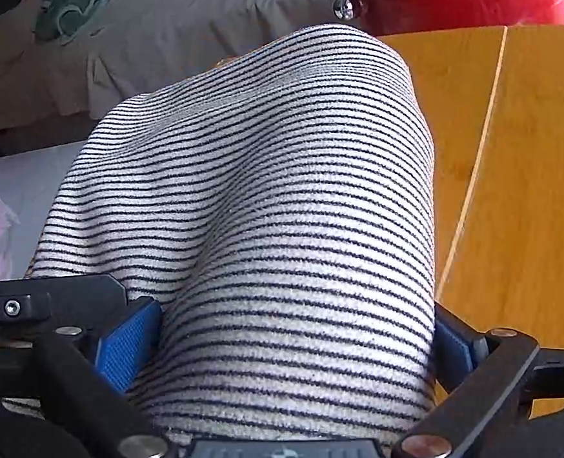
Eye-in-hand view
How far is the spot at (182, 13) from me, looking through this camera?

104.4 centimetres

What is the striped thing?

A piece of striped fabric

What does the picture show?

A gripper with blue pads is at a black-and-white striped cloth item, with an orange-brown surface to the right and grey fabric behind.

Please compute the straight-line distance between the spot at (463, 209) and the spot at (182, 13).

102.8 centimetres

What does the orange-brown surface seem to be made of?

It seems to be made of wood.

